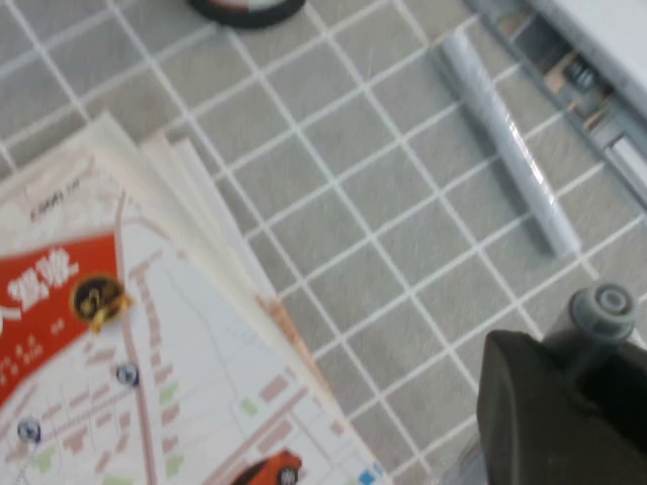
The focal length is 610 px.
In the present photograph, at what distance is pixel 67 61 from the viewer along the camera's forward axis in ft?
1.14

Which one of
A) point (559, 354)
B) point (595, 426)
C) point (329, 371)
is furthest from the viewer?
point (329, 371)

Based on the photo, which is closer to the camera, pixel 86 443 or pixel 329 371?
pixel 86 443

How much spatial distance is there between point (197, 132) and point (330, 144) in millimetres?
75

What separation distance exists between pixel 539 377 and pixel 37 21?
354 mm

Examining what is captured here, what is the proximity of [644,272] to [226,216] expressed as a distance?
0.785 ft

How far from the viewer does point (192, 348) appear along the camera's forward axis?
0.30 meters

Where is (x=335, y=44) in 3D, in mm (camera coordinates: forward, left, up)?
(359, -11, 120)

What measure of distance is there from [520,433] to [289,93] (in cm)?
30.3

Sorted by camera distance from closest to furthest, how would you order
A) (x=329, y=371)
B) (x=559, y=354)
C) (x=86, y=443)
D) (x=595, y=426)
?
(x=595, y=426)
(x=559, y=354)
(x=86, y=443)
(x=329, y=371)

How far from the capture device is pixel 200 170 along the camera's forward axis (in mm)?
339

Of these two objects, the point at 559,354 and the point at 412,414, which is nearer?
the point at 559,354

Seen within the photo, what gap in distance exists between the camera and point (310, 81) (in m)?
0.35

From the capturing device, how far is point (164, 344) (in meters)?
0.30

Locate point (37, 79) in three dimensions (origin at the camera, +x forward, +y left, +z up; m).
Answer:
(0.345, 0.156, 0.096)

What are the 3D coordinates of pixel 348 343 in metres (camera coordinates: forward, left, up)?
(0.338, -0.017, -0.051)

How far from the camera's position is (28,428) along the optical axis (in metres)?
0.29

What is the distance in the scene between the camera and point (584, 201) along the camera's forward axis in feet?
1.17

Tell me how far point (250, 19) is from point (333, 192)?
109 mm

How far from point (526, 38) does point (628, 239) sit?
0.13 metres

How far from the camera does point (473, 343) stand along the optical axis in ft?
1.12

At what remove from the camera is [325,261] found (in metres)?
0.34

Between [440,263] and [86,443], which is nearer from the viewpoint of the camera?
[86,443]
